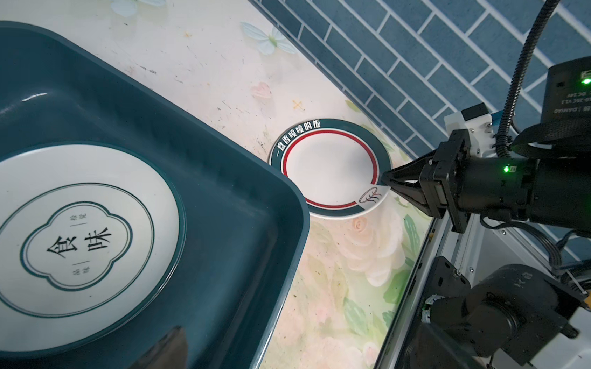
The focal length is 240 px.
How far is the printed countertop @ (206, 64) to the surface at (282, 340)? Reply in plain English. That's roughly 39.5 centimeters.
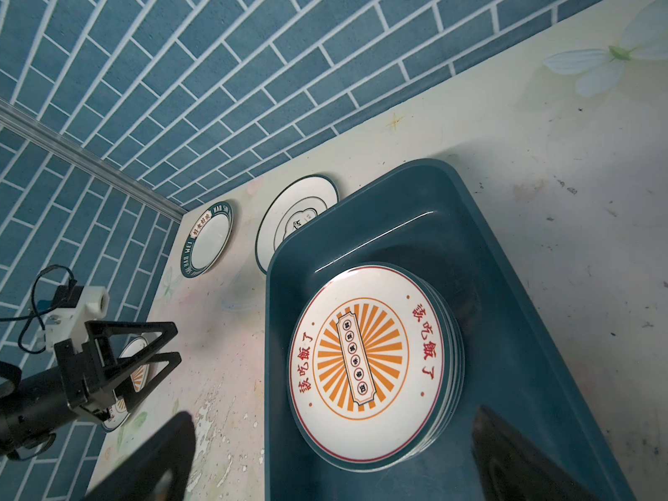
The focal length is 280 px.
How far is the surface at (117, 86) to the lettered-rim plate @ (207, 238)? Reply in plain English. That's roughly 31.2 centimeters.
